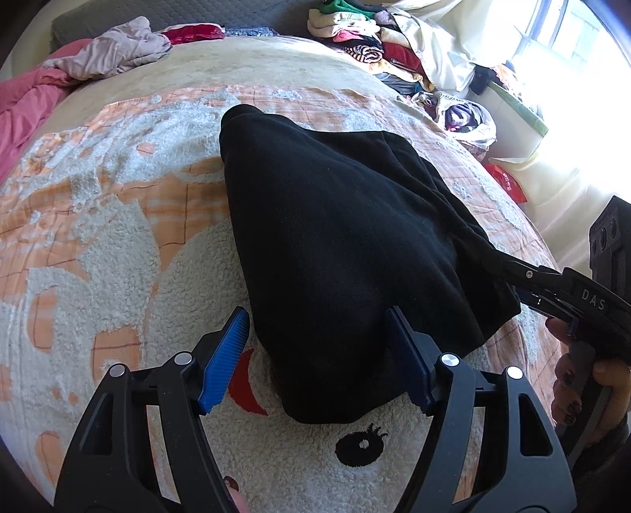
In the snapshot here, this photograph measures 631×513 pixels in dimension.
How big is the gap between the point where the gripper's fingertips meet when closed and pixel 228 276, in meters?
0.071

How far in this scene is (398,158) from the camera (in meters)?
0.207

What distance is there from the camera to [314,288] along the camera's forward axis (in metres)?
0.109

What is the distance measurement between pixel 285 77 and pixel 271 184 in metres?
0.494

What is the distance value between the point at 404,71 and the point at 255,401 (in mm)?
1706

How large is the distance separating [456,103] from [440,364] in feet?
5.096

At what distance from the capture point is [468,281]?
0.492 feet

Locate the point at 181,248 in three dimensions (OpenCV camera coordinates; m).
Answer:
(-0.102, -0.002, 0.166)

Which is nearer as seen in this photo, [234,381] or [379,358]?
[379,358]

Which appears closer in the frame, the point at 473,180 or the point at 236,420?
the point at 236,420

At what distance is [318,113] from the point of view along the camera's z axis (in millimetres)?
353

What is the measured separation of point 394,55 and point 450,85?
0.450 m

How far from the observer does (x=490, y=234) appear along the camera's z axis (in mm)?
263

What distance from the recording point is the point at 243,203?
0.143 metres

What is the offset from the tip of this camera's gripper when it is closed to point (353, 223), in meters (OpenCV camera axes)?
(0.022, -0.050, 0.002)

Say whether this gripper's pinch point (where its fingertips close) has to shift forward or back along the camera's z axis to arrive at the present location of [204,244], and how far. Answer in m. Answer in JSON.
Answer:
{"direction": "forward", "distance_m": 0.042}

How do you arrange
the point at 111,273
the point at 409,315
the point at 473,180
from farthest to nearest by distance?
the point at 473,180 > the point at 111,273 > the point at 409,315

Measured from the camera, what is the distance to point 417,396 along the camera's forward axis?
0.215ft

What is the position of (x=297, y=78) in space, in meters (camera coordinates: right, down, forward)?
(-0.041, -0.415, 0.475)

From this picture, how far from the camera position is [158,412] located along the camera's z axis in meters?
0.097

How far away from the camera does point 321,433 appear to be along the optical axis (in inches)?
4.49

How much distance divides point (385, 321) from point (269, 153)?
12.9cm

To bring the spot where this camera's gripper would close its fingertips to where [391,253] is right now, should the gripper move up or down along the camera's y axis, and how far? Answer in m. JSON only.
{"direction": "up", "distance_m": 0.034}

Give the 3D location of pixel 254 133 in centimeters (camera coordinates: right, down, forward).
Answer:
(-4.8, -9.2, 17.2)

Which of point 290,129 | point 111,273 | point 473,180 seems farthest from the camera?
point 473,180

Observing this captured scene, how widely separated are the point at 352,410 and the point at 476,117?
5.103 ft

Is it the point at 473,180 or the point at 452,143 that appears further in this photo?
the point at 452,143
